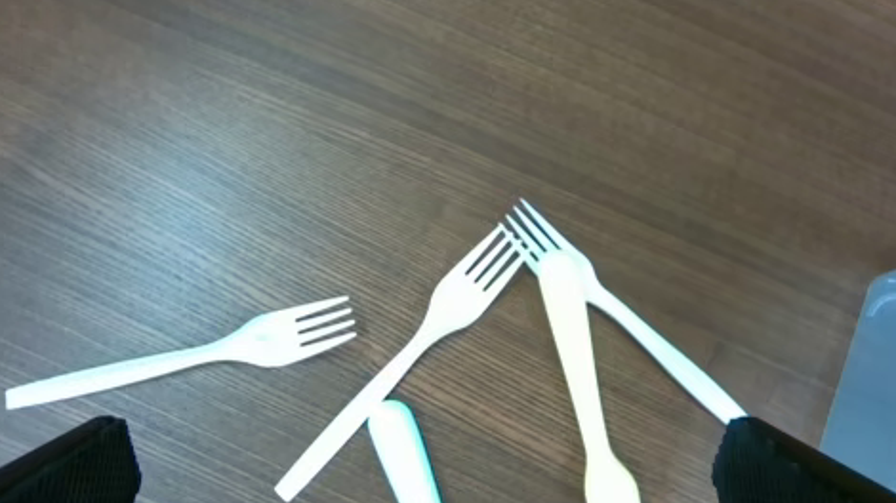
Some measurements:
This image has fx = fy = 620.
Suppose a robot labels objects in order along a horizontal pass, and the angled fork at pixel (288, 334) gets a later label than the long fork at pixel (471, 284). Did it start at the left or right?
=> Right
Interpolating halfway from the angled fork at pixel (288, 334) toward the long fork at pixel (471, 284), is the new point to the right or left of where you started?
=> Right
